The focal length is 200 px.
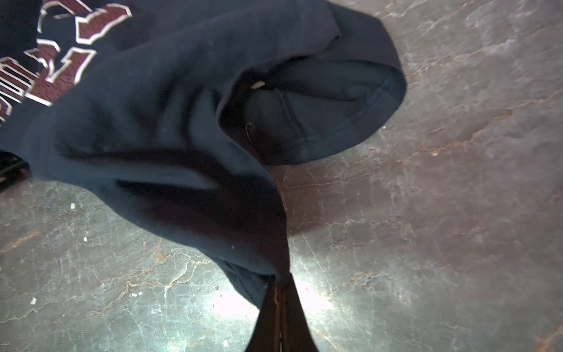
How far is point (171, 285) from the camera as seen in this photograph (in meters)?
0.19

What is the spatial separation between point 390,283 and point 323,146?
4.37 inches

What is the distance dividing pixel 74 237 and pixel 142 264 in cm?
10.6

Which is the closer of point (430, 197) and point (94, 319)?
point (430, 197)

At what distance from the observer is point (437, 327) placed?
139 mm

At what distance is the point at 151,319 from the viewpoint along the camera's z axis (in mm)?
195

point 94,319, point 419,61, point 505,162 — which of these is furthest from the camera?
point 94,319

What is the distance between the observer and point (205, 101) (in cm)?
16.1

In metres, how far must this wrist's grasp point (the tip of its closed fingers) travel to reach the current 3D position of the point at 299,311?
0.03

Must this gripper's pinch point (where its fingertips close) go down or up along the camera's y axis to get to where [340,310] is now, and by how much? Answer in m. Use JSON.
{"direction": "down", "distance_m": 0.051}

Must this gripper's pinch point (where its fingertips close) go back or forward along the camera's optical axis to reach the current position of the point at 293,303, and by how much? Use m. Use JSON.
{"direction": "back", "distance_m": 0.022}

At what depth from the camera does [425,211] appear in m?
0.15

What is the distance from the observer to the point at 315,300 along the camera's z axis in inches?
6.30

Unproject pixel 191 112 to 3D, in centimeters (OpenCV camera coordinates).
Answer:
(-7.0, -4.5, 16.0)

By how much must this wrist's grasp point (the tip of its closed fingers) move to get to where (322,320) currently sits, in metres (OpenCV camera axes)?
(0.037, 0.060, 0.063)

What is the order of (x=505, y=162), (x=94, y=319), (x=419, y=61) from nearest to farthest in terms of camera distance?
(x=505, y=162) < (x=419, y=61) < (x=94, y=319)

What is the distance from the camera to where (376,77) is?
162 millimetres

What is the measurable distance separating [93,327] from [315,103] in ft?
1.03

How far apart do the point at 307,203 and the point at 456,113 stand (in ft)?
0.43

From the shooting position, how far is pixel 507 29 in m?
0.15

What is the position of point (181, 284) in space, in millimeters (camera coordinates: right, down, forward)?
(-94, 102, 192)

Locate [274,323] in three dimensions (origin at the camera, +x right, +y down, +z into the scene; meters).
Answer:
(-0.001, 0.046, 0.064)

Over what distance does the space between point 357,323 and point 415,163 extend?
12.5 cm

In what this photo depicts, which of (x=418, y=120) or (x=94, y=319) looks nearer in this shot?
(x=418, y=120)

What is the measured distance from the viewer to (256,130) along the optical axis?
17.3 centimetres
